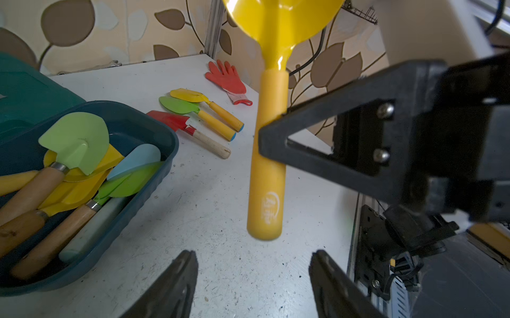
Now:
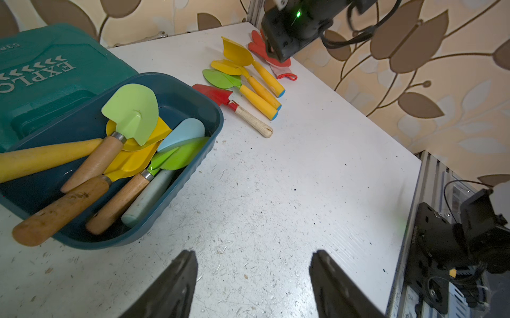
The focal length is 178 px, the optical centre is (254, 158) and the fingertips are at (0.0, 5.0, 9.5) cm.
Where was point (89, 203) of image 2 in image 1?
[18, 242]
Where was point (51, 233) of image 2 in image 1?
out of view
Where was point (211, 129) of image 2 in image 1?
[167, 153]
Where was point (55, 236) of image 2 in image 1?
out of view
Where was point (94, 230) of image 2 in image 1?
[22, 274]
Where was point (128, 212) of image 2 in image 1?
[68, 247]
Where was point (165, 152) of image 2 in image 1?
[115, 180]
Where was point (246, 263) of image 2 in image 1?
[207, 284]
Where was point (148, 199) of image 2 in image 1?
[94, 231]
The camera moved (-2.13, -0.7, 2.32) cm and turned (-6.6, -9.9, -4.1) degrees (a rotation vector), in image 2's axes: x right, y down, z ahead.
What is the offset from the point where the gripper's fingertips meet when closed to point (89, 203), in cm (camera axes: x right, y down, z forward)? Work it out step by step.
Same point in image 1: (18, 242)
Lens distortion: small
Without the rotation = (18, 242) rotated by (6.6, 9.9, 4.1) degrees = (90, 194)
Shift in y = 194 - 203 = -9 px, too small to triangulate
Depth ≈ 19.0 cm
Right of the camera ≈ -17.6 cm
Down from the camera ≈ 4.5 cm
From the fingertips = (right, down, depth) - fingertips = (-17.6, 4.5, 19.0) - (0.0, 5.0, 9.5) = (-17.6, -0.5, 9.5) cm
If I closed now, would that point be between the fingertips? no
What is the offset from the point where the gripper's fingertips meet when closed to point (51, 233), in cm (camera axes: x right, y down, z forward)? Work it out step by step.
Same point in image 1: out of view, so can't triangulate
Depth ≈ 15.2 cm
Right of the camera ≈ -17.4 cm
Down from the camera ≈ 6.1 cm
From the fingertips = (right, down, depth) - fingertips = (-17.4, 6.1, 15.2) - (0.0, 5.0, 9.5) = (-17.4, 1.1, 5.7) cm
If I closed now, would that point be between the fingertips? no
